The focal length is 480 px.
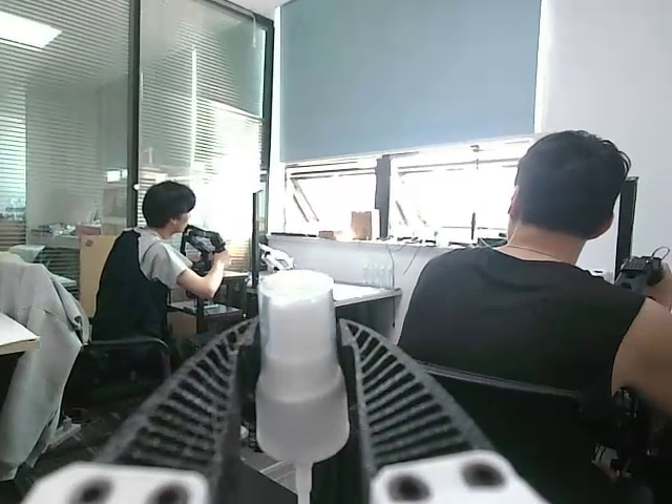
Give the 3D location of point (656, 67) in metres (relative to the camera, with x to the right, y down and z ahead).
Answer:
(1.219, -0.670, 1.769)

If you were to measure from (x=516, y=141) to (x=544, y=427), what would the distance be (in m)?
1.759

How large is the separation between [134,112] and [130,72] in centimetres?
22.7

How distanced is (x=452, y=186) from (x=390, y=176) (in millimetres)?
380

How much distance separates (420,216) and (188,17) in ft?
6.290

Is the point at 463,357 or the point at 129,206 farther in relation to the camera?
the point at 129,206

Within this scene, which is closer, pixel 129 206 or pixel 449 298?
pixel 449 298

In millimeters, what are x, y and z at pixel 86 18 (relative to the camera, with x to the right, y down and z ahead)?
(-1334, -1269, 2643)

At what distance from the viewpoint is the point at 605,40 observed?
1889 millimetres

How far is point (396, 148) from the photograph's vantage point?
100.59 inches

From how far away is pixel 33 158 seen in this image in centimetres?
254.3

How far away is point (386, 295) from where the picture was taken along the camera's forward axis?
249.3 cm

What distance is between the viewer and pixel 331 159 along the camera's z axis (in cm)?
286.7

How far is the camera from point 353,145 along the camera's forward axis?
2.754 meters

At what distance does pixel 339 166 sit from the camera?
2.944m

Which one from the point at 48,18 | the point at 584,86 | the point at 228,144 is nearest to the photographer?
the point at 584,86

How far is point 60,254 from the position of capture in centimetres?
263.5

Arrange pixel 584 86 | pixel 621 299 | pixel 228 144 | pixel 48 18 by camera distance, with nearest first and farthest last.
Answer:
pixel 621 299 → pixel 584 86 → pixel 48 18 → pixel 228 144

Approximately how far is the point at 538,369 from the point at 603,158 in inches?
13.15

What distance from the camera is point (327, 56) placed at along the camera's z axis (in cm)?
287.2

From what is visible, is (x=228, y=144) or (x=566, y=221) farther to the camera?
(x=228, y=144)

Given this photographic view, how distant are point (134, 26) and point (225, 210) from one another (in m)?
1.199

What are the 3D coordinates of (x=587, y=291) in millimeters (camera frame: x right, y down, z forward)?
(358, 60, 663)
